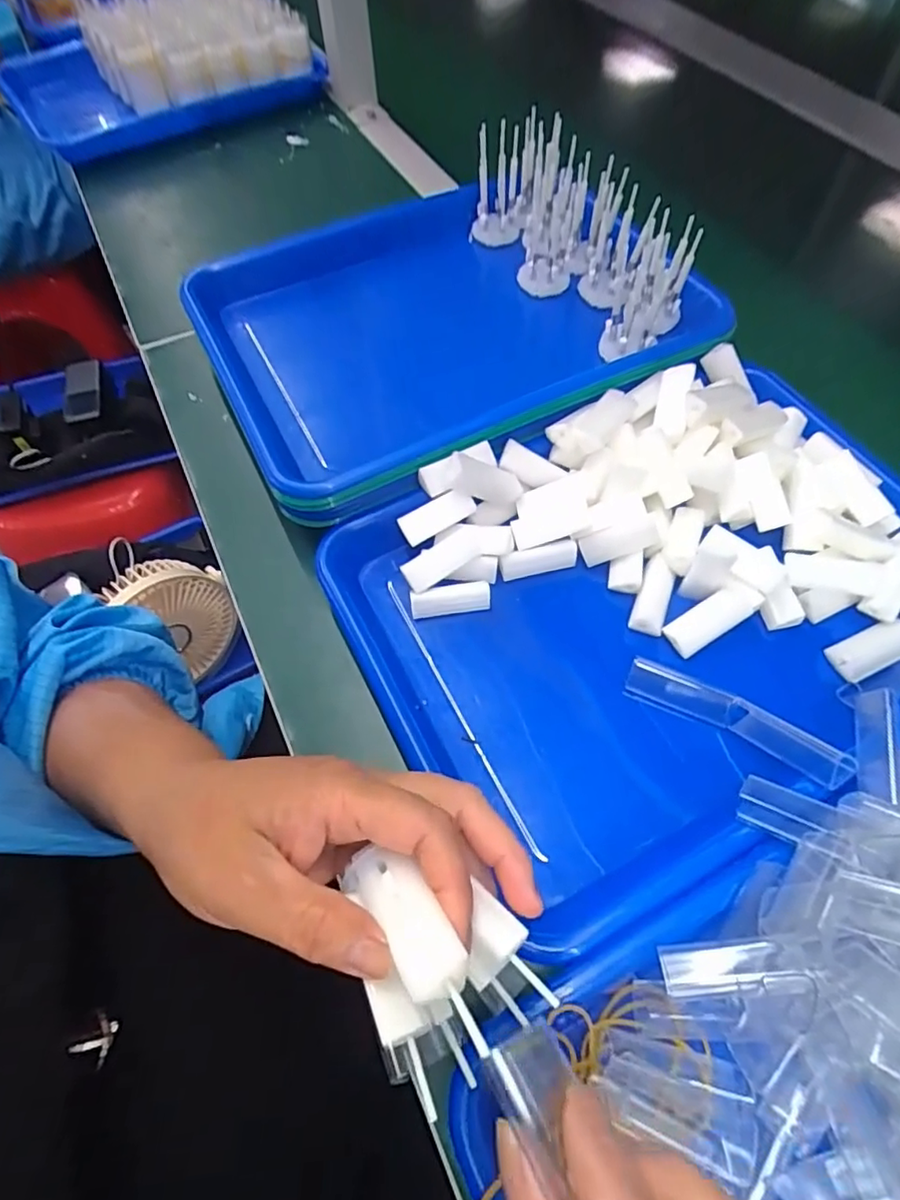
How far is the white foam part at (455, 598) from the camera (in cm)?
33.4
